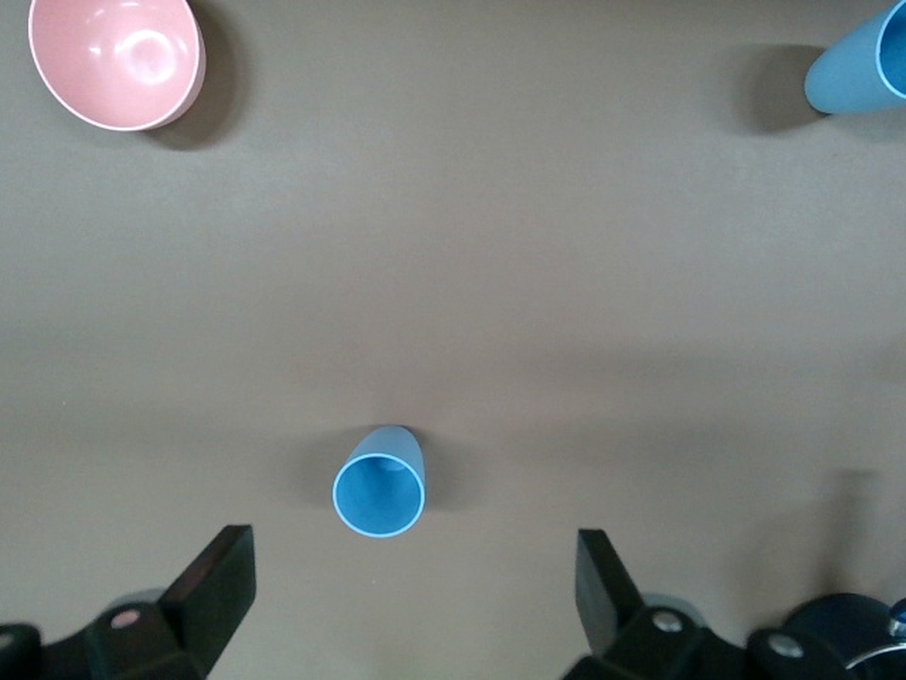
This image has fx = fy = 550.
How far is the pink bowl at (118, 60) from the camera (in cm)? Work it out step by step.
Physical size ~ 13.5 cm
Opposite edges: (36, 65), (204, 65)
Size in pixels = 204 - 36 = 168 px
Depth = focal length * physical size / size in pixels = 550 * 13.5 / 168 = 44.2 cm
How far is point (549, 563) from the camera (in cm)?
59.5
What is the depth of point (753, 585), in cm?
60.3
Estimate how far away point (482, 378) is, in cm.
55.2
